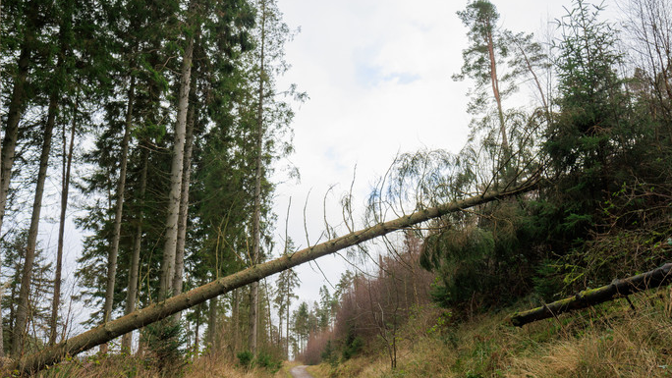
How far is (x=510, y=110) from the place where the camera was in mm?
5845

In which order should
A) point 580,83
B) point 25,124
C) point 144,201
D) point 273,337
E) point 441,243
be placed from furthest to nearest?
point 273,337 → point 144,201 → point 25,124 → point 580,83 → point 441,243

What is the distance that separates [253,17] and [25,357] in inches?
388

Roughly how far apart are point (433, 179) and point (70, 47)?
403 inches

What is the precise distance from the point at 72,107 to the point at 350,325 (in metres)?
17.1

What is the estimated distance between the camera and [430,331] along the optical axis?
30.1ft

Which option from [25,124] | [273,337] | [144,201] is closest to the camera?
[25,124]

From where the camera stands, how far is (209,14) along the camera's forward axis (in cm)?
1034

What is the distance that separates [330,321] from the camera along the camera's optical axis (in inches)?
2191

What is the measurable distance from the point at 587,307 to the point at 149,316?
5918 mm

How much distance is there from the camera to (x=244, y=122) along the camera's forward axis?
14.1 metres

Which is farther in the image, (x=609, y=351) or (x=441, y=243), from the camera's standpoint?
(x=441, y=243)

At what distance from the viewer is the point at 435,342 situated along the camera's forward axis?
8453mm

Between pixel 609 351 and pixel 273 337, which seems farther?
pixel 273 337

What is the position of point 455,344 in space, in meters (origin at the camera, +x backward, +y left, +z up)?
(-7.51, -2.45, -3.16)

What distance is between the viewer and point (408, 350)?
10.7 metres

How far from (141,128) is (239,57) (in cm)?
558

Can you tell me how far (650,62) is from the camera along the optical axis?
6.67 m

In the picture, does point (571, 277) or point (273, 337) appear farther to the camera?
point (273, 337)

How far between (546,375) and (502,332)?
230cm

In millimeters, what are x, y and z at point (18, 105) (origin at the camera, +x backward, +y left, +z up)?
(-9044, 7684, 2036)

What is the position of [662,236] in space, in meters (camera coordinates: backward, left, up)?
(-4.43, -4.05, -0.58)

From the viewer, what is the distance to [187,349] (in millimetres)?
7322
